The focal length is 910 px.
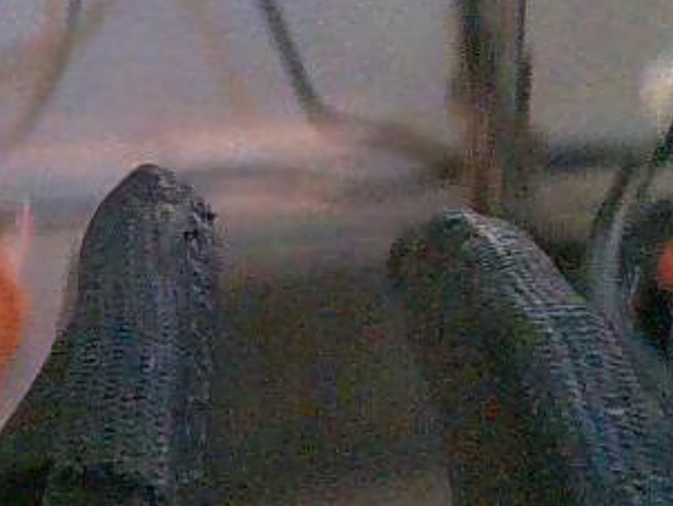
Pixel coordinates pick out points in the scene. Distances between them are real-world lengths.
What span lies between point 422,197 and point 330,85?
0.09 m

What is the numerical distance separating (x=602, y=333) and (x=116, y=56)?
0.48 meters

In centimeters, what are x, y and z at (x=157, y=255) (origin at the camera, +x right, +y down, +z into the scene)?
(-1.7, 0.0, 8.4)

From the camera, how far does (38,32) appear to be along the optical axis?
49.4 centimetres

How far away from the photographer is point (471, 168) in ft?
1.89

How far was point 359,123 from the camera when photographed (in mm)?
572

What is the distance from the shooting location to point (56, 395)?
6.5 cm

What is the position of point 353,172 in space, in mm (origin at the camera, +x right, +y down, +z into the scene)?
(9, -51, 566)

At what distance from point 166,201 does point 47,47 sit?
44.6 centimetres

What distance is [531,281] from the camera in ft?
0.28

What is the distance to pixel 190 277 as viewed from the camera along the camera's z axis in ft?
0.28

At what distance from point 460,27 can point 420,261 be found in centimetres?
49.8

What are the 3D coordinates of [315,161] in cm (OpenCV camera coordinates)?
(-1.5, -5.8, 56.3)

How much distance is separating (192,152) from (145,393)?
495 mm

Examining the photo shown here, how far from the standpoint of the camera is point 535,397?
72mm

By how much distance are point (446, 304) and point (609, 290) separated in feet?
0.57

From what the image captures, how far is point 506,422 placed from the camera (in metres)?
0.07

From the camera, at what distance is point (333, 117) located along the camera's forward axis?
56.8 cm
